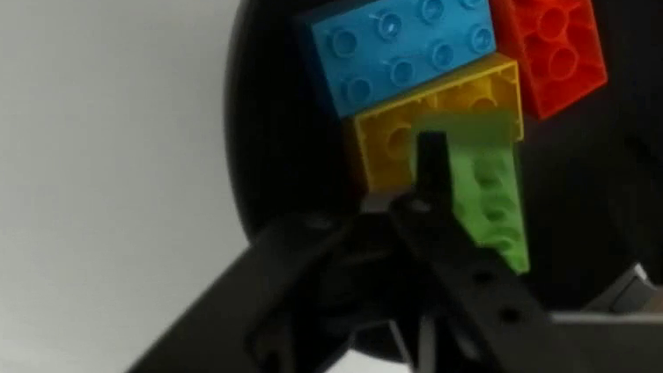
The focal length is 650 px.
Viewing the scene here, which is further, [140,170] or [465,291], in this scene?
[140,170]

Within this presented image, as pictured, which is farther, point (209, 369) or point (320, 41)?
point (320, 41)

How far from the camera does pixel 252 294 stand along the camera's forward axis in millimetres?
101

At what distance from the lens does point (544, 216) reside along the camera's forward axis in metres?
0.230

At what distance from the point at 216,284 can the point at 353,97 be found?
0.085m

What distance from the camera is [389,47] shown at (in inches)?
6.88

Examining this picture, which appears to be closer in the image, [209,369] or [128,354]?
[209,369]

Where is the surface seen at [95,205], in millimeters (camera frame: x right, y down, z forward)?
(-75, 6, 221)

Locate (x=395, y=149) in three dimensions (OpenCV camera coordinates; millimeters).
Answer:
(18, -10, 184)

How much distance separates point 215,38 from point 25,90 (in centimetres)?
5.6

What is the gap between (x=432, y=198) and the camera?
0.130 metres

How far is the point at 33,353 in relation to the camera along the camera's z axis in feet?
0.767

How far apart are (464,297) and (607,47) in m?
0.155

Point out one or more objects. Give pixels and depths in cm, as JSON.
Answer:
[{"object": "green block", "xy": [498, 197], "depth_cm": 16.5}, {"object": "blue block", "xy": [401, 39], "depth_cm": 17.5}, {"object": "red block", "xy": [552, 18], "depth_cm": 18.8}, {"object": "yellow block", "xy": [386, 151], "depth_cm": 18.3}]

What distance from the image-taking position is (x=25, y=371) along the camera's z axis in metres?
0.236

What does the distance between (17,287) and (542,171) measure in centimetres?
18.2

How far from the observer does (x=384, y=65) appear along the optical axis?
0.176 metres

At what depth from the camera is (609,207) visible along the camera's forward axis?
0.220 metres
